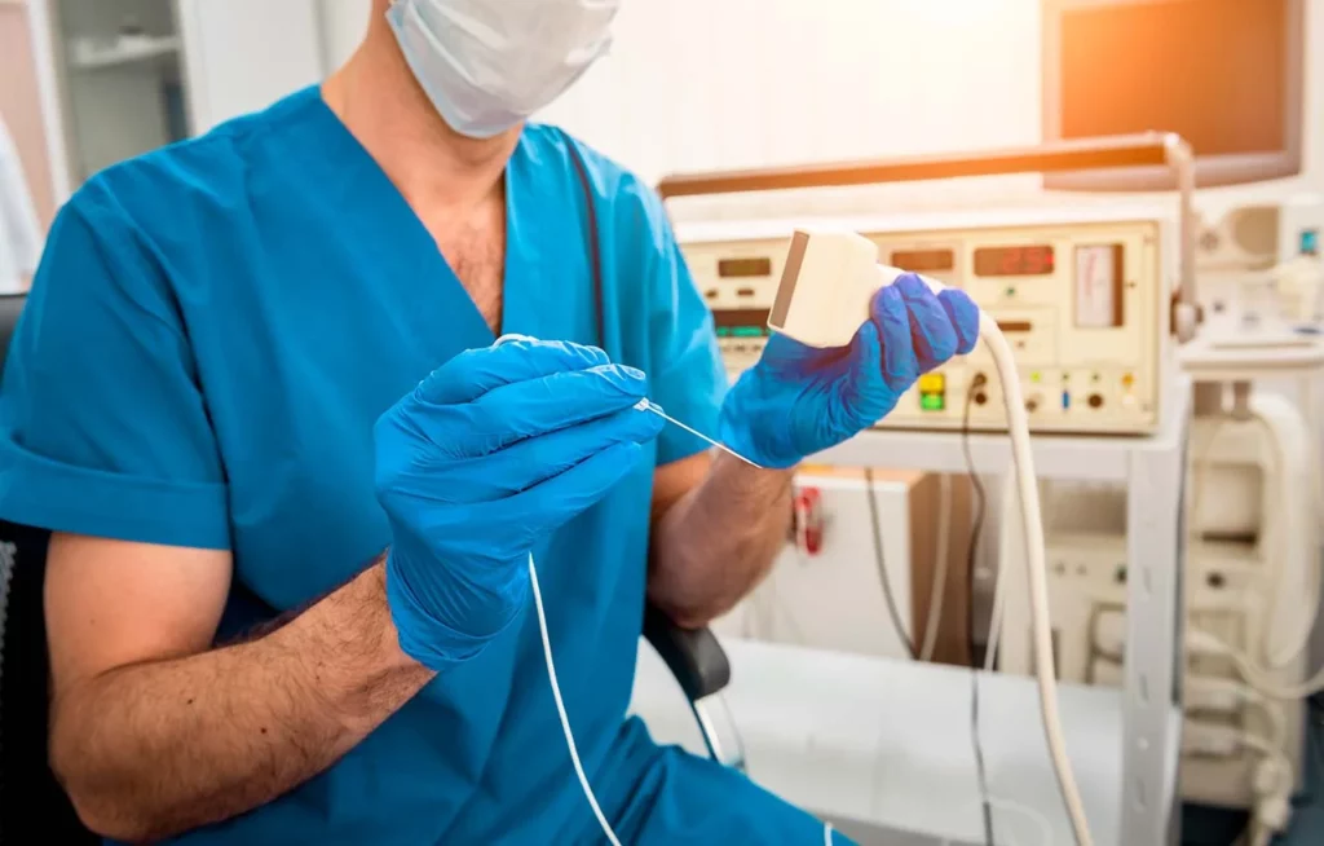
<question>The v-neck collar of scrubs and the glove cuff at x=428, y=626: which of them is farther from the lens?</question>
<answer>Looks like the v-neck collar of scrubs.</answer>
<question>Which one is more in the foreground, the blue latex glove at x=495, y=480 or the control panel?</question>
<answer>Should be the blue latex glove.</answer>
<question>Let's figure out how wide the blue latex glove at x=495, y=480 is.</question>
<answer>Around 4.0 inches across.</answer>
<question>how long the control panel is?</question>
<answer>15.5 inches end to end.</answer>
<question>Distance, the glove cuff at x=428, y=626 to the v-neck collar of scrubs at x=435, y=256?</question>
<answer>It comes to 10.4 inches.</answer>
